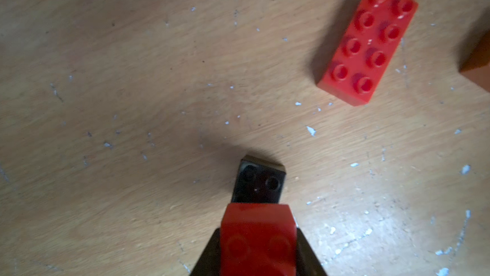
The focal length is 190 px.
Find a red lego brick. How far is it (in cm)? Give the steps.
Position in the image: (380, 21)
Endpoints: (345, 32), (391, 56)
Span in the image = √((391 − 345)² + (56 − 32)²) = 52 px
Actual span ≈ 3.1 cm
Distance from the camera = focal length × actual span ÷ span in the image = 190 × 3.1 ÷ 52 = 11.3 cm
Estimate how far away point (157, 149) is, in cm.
15.2
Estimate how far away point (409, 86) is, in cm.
13.5
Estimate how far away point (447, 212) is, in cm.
13.5
